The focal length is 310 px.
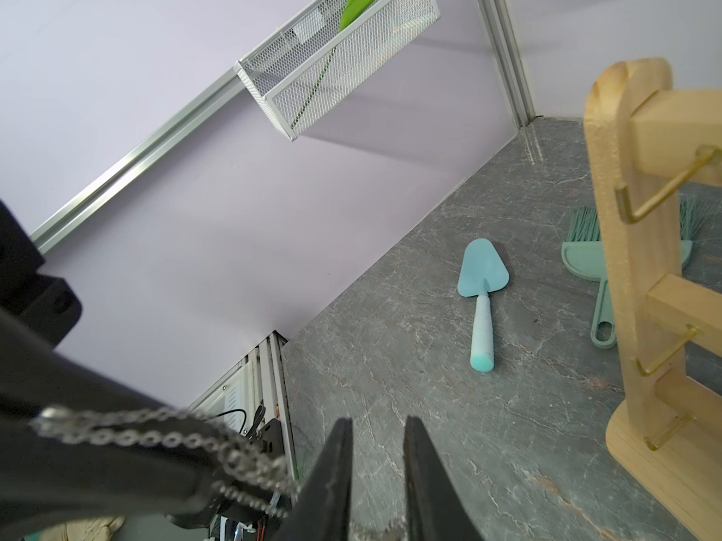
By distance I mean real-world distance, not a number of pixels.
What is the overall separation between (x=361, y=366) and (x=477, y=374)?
0.180 metres

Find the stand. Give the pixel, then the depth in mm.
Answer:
(624,279), 138 mm

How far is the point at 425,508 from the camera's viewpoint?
6.5 cm

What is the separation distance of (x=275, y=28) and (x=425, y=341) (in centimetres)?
50.3

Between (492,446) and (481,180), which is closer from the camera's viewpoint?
(492,446)

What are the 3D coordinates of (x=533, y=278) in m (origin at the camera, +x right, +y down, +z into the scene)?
(0.228, 0.010, 0.398)

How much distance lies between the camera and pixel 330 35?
477mm

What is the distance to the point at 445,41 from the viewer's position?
0.572 metres

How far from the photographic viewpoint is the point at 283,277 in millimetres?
646

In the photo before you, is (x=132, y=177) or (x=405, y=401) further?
(x=132, y=177)

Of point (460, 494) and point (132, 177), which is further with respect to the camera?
point (132, 177)

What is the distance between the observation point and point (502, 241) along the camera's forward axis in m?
0.470

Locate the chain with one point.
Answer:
(145, 434)

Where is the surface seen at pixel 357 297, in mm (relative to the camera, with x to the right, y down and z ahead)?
(-5, 48, 596)

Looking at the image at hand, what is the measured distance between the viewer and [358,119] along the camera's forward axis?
575 mm

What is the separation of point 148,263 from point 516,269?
60.0 centimetres

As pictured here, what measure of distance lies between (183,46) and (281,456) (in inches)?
22.41

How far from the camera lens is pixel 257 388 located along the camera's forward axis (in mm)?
587

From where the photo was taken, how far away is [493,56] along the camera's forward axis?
2.006ft
